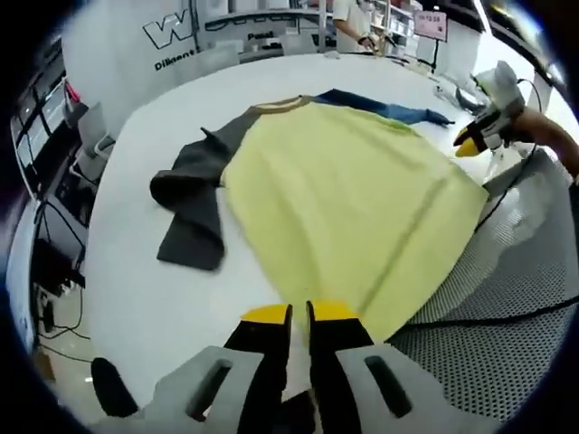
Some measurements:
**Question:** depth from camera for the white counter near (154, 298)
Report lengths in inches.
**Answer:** 6.0 inches

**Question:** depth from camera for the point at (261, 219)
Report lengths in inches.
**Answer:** 7.8 inches

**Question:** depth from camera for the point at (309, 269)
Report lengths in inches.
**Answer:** 6.5 inches

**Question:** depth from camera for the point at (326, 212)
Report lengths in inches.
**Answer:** 7.8 inches

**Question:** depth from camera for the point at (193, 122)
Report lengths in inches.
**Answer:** 14.6 inches

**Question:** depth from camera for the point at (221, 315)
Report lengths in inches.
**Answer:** 5.8 inches

